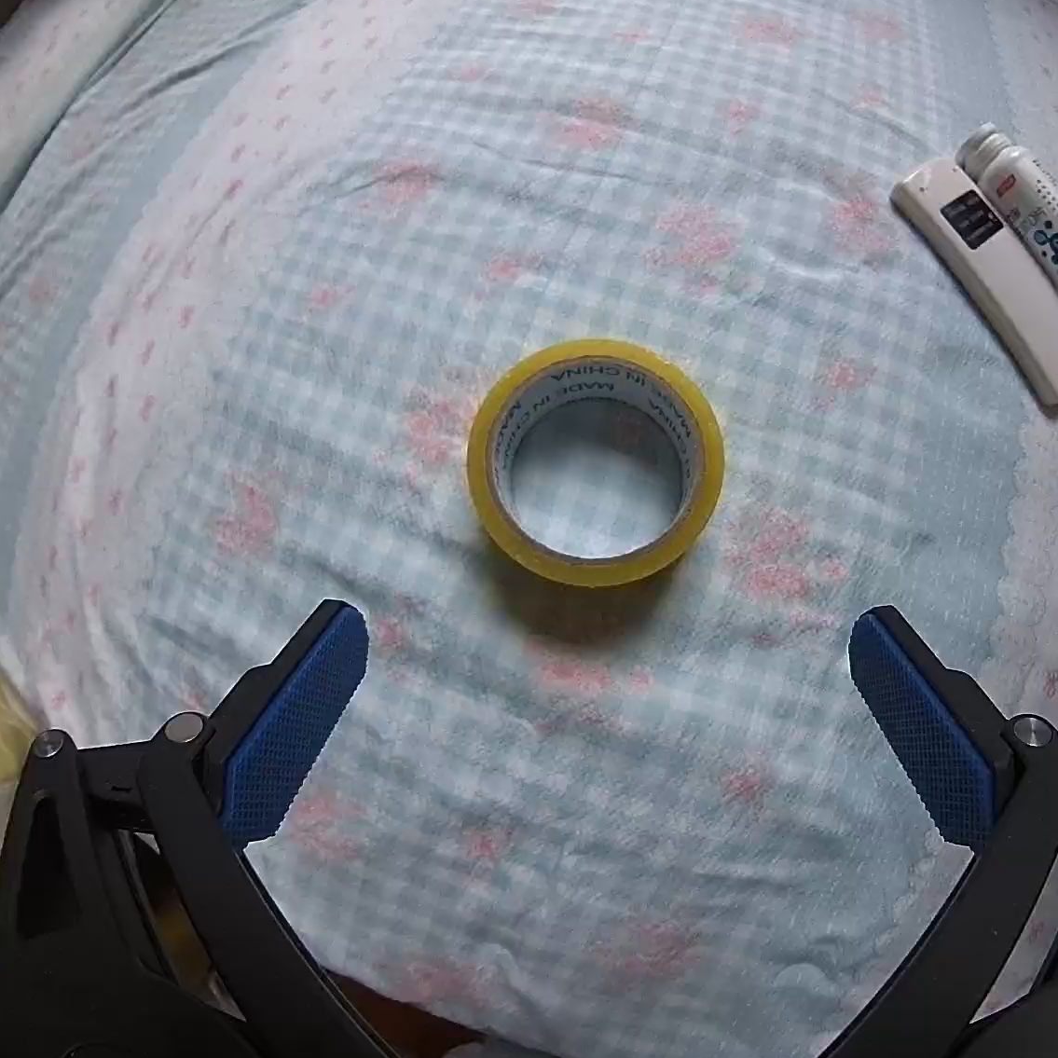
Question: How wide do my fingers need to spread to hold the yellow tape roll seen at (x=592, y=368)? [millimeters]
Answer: 95 millimeters

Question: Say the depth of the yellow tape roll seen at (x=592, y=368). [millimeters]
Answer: 228 millimeters

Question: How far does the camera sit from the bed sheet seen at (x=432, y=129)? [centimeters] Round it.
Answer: 30 centimeters

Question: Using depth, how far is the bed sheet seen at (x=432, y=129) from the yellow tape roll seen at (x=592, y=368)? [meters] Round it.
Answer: 0.20 meters

